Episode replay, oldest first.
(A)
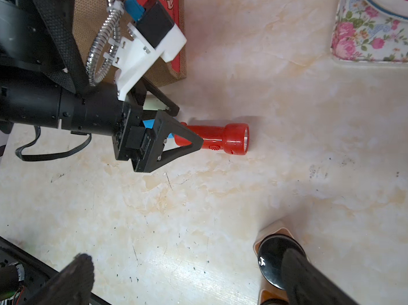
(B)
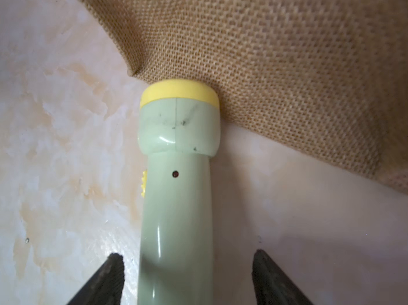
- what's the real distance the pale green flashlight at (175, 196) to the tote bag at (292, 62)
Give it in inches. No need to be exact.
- 3 inches
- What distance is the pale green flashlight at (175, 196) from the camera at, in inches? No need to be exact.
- 4 inches
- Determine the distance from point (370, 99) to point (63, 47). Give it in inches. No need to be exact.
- 9 inches
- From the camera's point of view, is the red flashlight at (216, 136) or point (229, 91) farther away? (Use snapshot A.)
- point (229, 91)
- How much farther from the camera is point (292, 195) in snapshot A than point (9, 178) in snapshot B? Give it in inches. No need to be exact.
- 5 inches
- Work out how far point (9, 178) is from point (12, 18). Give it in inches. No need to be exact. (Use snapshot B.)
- 7 inches
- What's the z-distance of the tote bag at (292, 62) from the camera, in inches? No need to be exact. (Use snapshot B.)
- 3 inches
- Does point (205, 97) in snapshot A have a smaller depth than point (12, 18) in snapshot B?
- no
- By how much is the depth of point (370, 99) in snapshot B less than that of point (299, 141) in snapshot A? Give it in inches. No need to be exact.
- 9 inches
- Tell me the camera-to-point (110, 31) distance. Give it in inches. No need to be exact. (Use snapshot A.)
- 6 inches
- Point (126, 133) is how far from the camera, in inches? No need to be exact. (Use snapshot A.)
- 8 inches
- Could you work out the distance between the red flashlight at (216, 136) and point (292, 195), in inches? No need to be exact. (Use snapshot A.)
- 5 inches
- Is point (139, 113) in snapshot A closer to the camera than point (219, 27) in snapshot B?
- no
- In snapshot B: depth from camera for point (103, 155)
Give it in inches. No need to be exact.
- 6 inches
